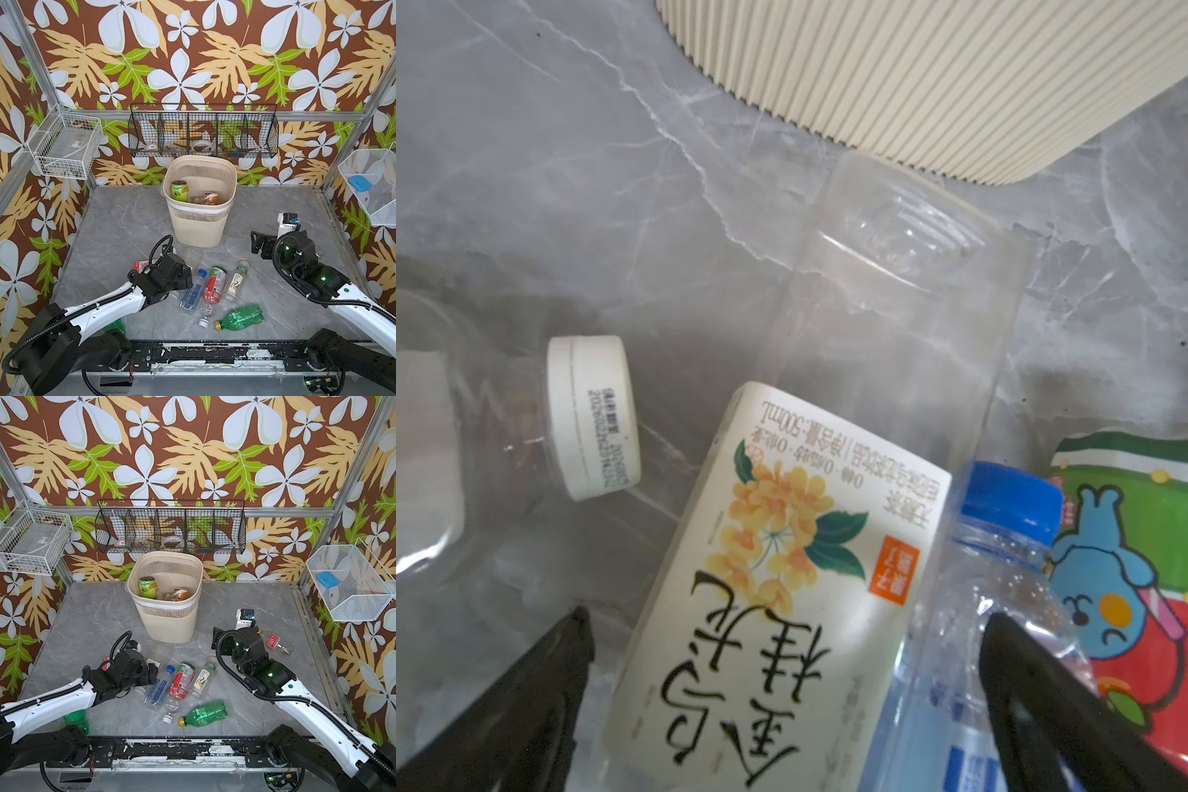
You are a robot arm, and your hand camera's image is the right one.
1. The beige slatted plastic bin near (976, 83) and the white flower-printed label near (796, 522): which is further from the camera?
the beige slatted plastic bin
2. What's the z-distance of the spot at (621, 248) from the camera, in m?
approximately 0.149m
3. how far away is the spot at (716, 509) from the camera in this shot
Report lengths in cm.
approximately 10.2cm
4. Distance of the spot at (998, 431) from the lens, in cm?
approximately 18.5cm
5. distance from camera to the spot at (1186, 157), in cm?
approximately 24.3cm
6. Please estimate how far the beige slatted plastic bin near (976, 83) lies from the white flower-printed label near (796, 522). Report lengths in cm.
approximately 14.1cm
